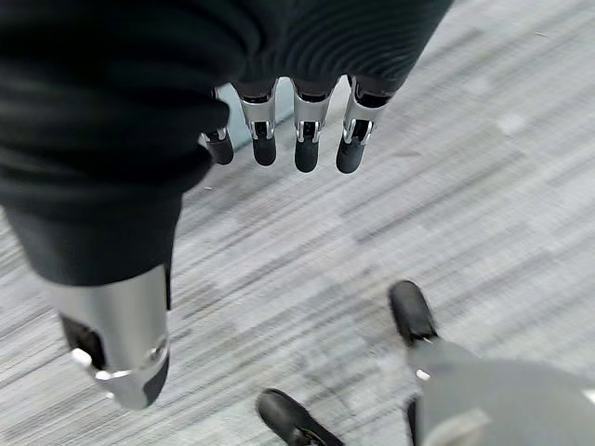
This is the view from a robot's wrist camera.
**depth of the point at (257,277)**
60.5cm

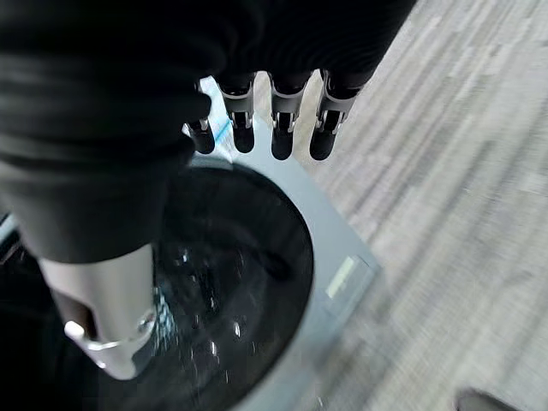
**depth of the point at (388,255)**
64.1cm

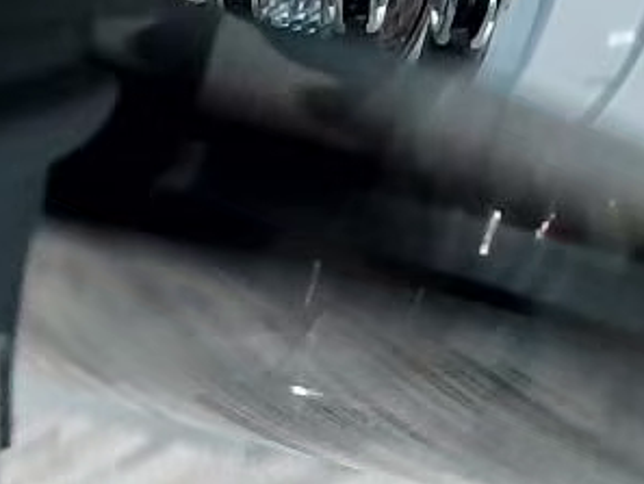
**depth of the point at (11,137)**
6.1cm

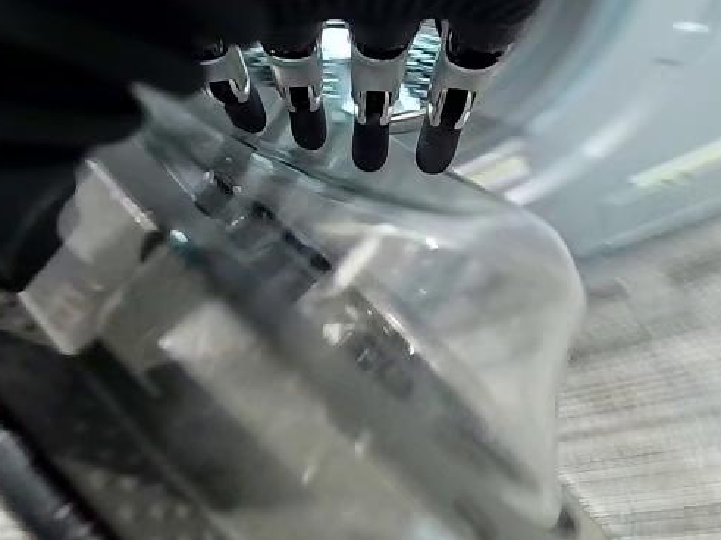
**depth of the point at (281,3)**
5.9cm

